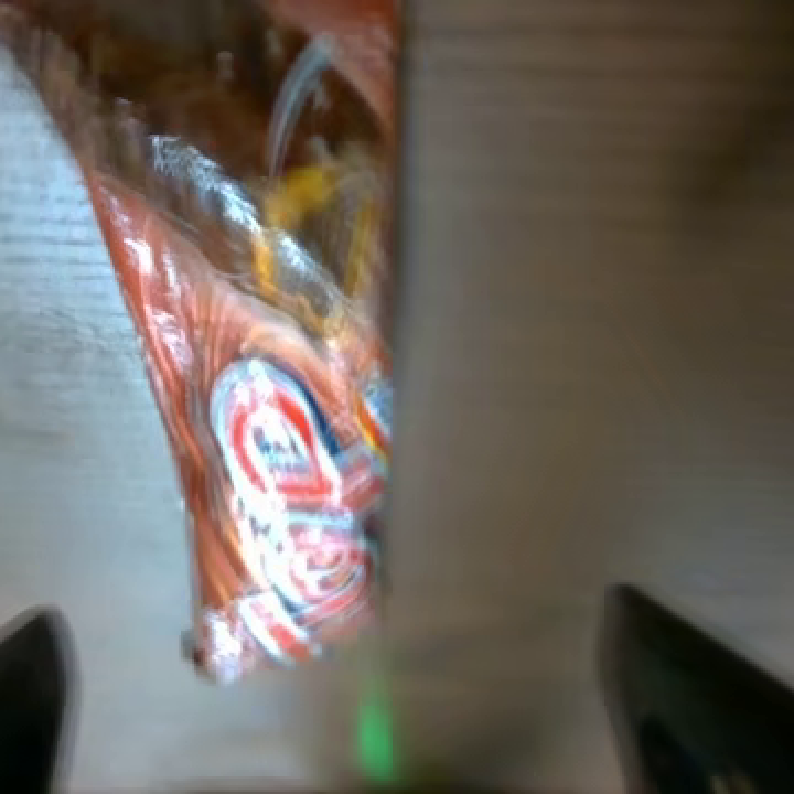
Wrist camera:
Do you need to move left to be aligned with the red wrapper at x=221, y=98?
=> Yes.
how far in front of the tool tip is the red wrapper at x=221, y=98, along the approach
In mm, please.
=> 34
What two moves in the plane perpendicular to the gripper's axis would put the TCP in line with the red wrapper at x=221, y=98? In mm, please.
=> 13 to the left; 67 up
